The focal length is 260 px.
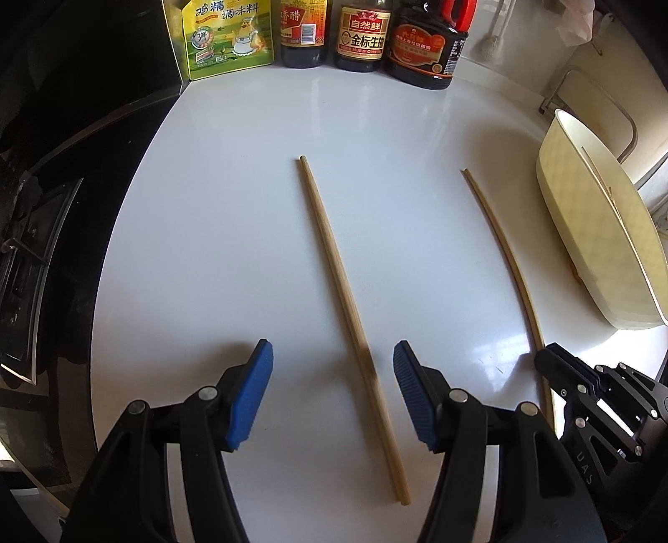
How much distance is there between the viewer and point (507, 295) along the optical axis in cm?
15.2

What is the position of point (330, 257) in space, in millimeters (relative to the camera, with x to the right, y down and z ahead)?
(-1, -13, 150)

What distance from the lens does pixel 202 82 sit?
241 millimetres

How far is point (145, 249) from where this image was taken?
5.71 inches

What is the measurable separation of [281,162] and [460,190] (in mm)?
146

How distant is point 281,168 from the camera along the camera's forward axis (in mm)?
176

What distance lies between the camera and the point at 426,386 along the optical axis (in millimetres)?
81

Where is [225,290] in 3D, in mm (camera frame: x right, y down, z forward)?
(-62, 6, 139)

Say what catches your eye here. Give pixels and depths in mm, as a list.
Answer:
- white countertop [234, 250]: 149 mm

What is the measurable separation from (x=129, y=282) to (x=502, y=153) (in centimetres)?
37.2

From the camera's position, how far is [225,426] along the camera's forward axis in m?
0.07

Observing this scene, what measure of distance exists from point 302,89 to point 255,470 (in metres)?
0.34

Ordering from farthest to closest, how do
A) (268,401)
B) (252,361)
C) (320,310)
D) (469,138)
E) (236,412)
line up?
1. (469,138)
2. (320,310)
3. (268,401)
4. (252,361)
5. (236,412)

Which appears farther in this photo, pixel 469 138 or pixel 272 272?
pixel 469 138

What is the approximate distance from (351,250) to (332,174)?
0.07 metres

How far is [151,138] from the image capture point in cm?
19.2

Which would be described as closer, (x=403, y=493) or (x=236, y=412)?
(x=236, y=412)

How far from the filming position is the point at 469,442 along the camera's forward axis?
0.05 m
